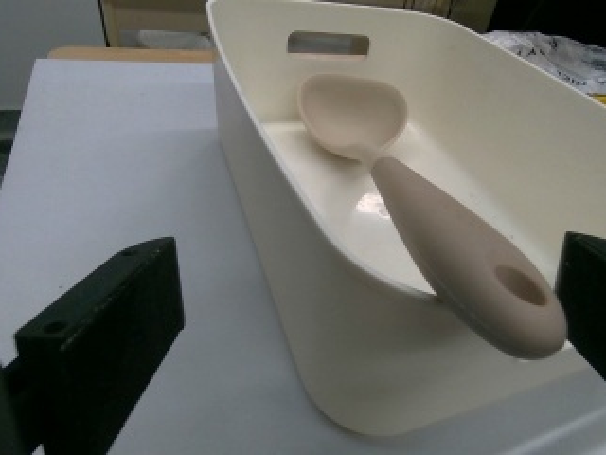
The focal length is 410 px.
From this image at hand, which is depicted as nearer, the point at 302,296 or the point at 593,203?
the point at 302,296

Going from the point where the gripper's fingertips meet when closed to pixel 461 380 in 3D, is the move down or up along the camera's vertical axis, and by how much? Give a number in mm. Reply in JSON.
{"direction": "down", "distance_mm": 44}

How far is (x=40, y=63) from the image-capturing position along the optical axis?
0.369m

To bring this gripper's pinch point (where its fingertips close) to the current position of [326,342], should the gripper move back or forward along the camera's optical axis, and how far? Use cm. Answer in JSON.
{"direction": "forward", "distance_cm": 2.5}

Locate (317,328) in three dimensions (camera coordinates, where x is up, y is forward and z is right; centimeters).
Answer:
(-3.5, 14.2, 0.5)

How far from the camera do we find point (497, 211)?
0.950 ft

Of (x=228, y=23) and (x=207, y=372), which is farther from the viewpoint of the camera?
(x=228, y=23)

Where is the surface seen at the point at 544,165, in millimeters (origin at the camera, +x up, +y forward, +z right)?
(40, 258, 157)

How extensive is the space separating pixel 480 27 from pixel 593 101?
1579 mm

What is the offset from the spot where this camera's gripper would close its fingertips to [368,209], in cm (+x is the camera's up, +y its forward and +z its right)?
(2.0, 16.1, 2.8)

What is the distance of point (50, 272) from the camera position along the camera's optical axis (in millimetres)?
206

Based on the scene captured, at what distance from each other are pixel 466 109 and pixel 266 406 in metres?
0.265

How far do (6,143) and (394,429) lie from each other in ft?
4.993

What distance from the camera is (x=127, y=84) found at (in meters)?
0.365

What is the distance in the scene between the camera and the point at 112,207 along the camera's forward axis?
0.246 meters

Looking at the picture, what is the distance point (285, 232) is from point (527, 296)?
0.090m

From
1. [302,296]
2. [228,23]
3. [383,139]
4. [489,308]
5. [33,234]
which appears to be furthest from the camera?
[383,139]

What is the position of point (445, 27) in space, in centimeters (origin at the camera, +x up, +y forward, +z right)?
(16.1, 32.4, 11.5)

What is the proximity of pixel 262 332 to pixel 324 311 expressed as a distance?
73 millimetres

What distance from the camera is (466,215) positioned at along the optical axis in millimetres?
110

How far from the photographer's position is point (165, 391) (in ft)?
0.553

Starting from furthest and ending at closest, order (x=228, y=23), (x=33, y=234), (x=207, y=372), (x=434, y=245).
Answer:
(x=228, y=23), (x=33, y=234), (x=207, y=372), (x=434, y=245)

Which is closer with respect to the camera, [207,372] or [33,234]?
[207,372]

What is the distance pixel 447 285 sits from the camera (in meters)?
0.088

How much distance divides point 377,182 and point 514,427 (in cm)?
12.2

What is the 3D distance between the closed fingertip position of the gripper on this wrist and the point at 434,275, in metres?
0.024

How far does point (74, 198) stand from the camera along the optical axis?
247 mm
